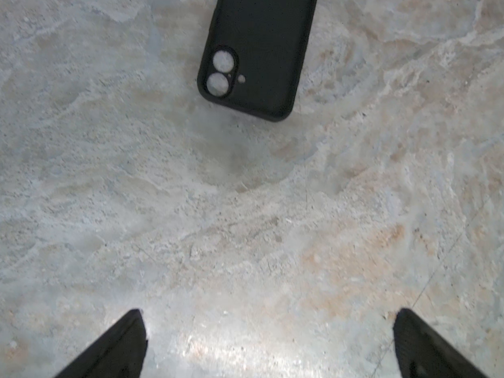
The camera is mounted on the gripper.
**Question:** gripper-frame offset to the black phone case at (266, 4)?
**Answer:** 0.2 cm right, 9.9 cm up and 18.8 cm forward

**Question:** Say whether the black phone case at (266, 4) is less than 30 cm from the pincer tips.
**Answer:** Yep

